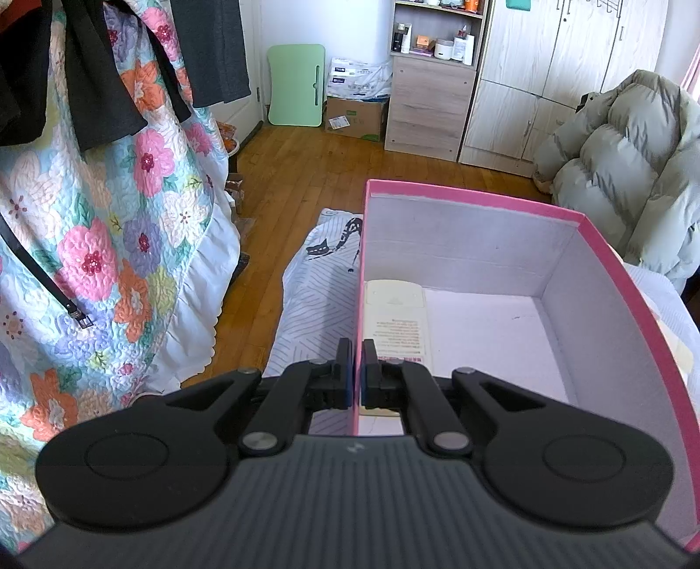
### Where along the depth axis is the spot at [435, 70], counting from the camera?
1493 millimeters

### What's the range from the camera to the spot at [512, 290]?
303 millimeters

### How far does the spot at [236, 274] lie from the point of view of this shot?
1093 millimeters

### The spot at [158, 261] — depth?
749 millimeters

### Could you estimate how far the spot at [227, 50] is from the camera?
540 millimeters

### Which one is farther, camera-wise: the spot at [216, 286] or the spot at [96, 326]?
the spot at [216, 286]

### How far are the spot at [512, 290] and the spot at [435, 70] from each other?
1652 millimeters

